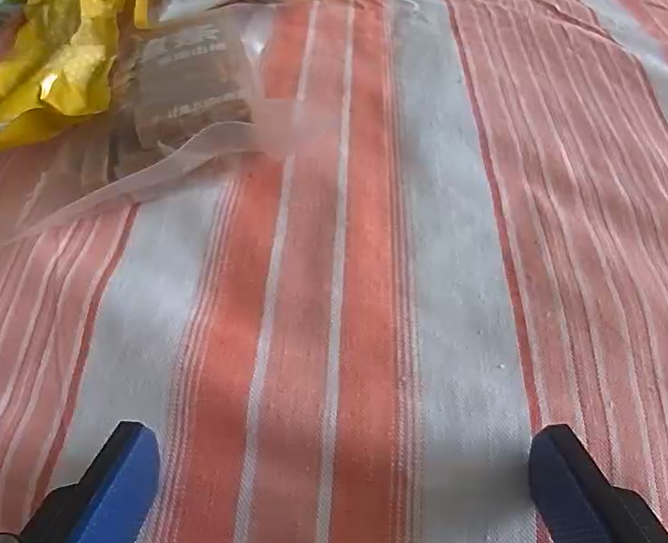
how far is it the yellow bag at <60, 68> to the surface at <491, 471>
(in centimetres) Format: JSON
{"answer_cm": 17.7}

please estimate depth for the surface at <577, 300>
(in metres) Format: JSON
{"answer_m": 0.135}

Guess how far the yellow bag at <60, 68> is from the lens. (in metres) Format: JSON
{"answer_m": 0.169}

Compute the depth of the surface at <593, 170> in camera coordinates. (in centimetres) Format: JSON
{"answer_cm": 16.8}

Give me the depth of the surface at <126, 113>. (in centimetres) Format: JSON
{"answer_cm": 17.4}

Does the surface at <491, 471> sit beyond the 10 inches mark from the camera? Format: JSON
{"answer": false}

